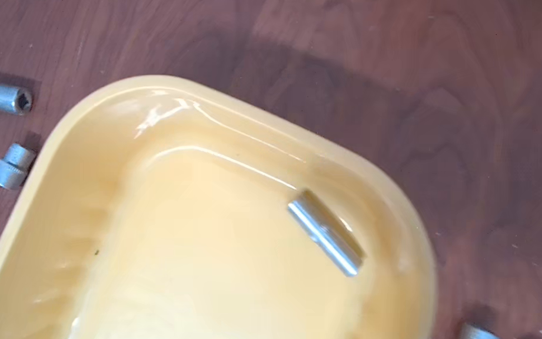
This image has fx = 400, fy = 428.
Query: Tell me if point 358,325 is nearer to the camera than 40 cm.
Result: Yep
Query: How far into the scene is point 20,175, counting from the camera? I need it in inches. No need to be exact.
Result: ~9 in
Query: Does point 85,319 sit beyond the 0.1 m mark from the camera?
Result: Yep
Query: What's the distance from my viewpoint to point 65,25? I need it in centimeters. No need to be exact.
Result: ~23 cm
